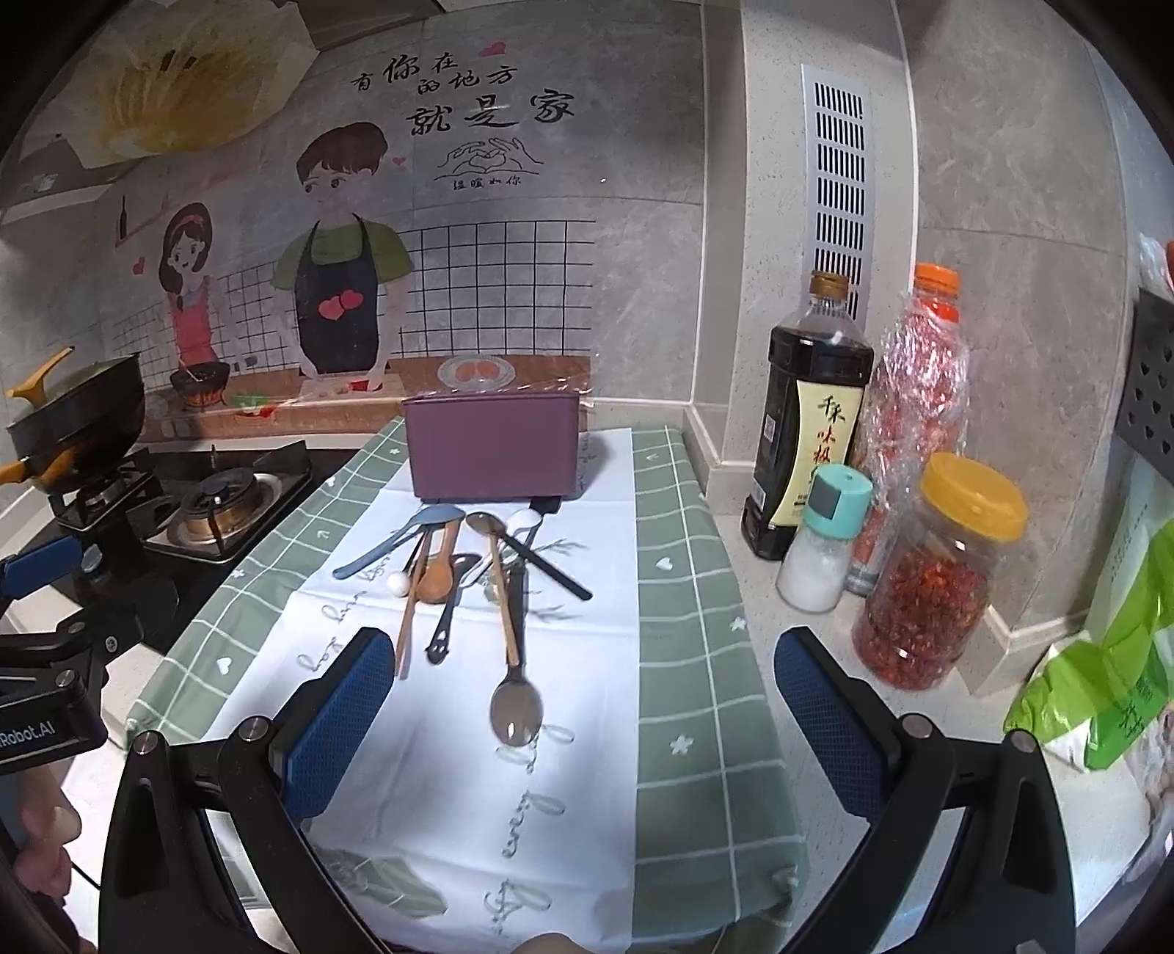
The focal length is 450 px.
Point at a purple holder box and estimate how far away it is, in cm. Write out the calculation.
Position in the image: (511, 445)
Edge pixels: (409, 449), (578, 444)
Span in the image = √((578 − 409)² + (449 − 444)²) = 169 px
Real span ≈ 17.7 cm
Depth = focal length × real span / span in the image = 450 × 17.7 / 169 = 47.1 cm
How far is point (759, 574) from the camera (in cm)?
39.0
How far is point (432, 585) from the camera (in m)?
0.36
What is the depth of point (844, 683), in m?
0.08
